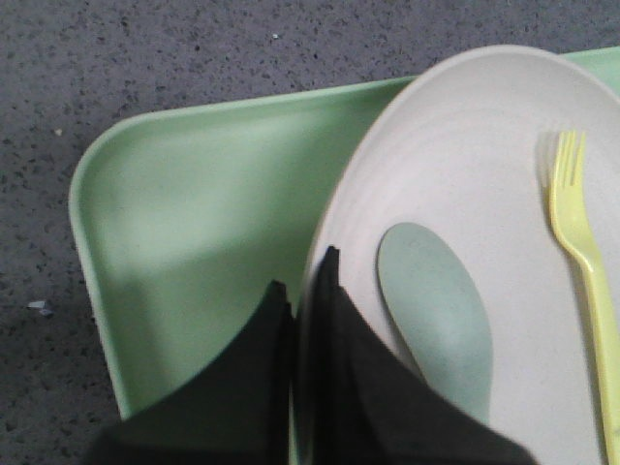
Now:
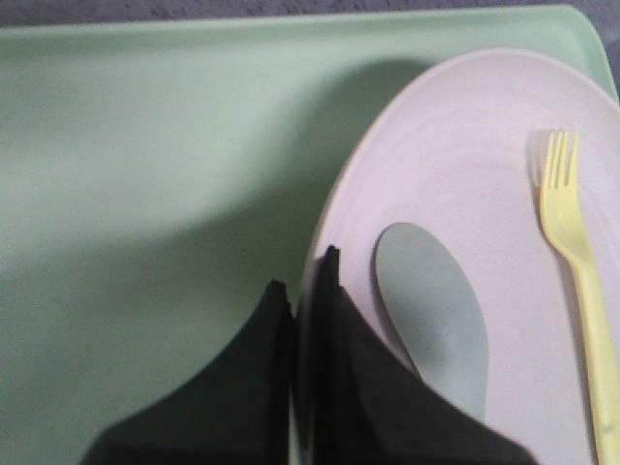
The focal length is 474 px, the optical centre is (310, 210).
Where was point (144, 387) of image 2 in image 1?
hidden
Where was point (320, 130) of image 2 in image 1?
hidden
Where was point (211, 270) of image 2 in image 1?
hidden
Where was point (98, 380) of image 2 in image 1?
hidden
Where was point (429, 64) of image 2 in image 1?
hidden
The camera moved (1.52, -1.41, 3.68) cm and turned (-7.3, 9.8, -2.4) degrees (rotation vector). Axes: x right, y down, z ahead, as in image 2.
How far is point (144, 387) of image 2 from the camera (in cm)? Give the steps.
Match in image 1: hidden, so can't triangulate
Estimated depth: about 14.9 cm
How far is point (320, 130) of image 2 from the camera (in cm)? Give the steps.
Match in image 1: hidden, so can't triangulate
Estimated depth: about 19.9 cm
